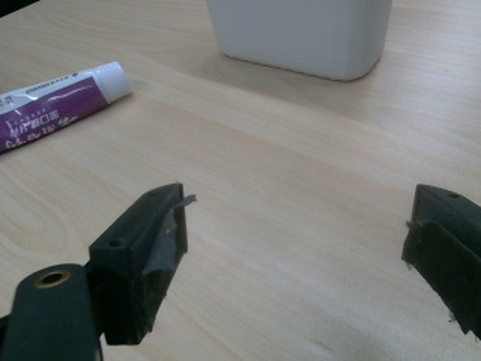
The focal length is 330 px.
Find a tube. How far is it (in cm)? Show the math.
Position in the image: (5, 122)
Edge pixels: (26, 87), (42, 136)
Size in the image = √((42 - 26)² + (136 - 87)²) = 52 px
Actual size ≈ 3.7 cm
Depth = focal length × actual size / size in the image = 330 × 3.7 / 52 = 23.5 cm
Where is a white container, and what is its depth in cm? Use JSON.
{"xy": [317, 38], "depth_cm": 23.7}
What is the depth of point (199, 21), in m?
0.36
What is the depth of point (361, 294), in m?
0.15
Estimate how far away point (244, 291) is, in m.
0.16
